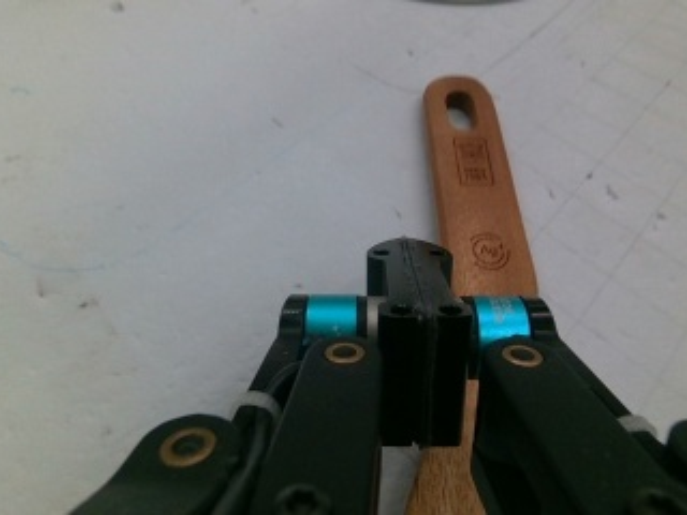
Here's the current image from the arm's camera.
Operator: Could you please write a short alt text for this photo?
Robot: A black robotic gripper with bright blue parts is positioned over a brown utensil on a white, marked surface.
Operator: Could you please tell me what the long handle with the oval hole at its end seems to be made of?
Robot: It seems to be made of wood.
Operator: Estimate the distance between the camera and pixel x=604, y=213. [mm] Use a full sentence.
Robot: The estimated depth of pixel x=604, y=213 from the camera is 147 mm.
Operator: what is distance between the wooden spoon at x=475, y=204 and pixel x=621, y=479
[mm] Use a full sentence.
Robot: The wooden spoon at x=475, y=204 and pixel x=621, y=479 are 99 mm apart.
Operator: Which is nearer to the camera, would you say: the wooden spoon at x=475, y=204 or pixel x=473, y=82? Use a full sentence.
Robot: Of the wooden spoon at x=475, y=204 and pixel x=473, y=82, the lower depth value goes to the wooden spoon at x=475, y=204.
Operator: Checking: how far is pixel x=192, y=164 from my camera right now, in mm? Use a full sentence.
Robot: The distance between the lens and pixel x=192, y=164 is 157 mm.
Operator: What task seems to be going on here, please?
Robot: Possibly picking up a utensil
